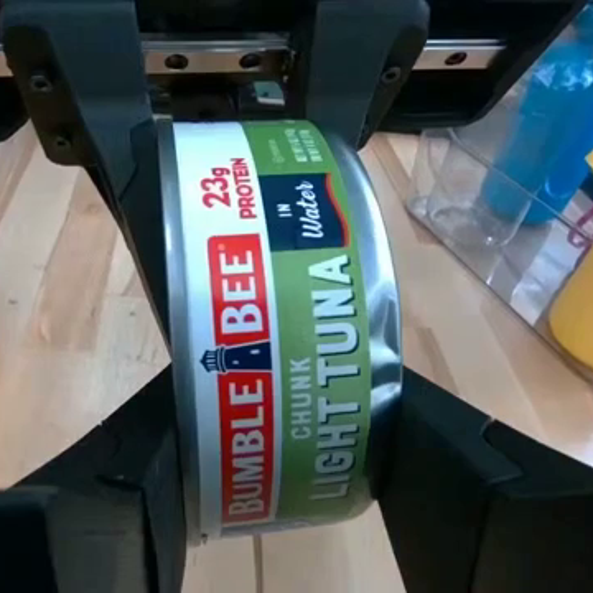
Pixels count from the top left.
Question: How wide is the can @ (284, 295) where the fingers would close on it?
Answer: 0.035 m

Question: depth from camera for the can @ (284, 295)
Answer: 0.081 m

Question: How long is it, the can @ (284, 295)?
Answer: 0.072 m

